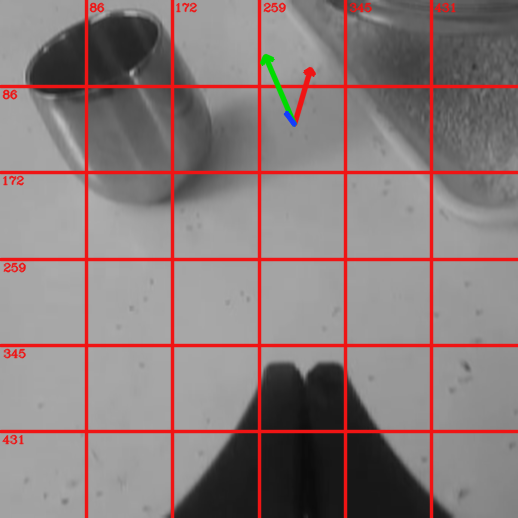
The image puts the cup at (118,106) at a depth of 12.6 inches.
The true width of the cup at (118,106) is 2.8 inches.
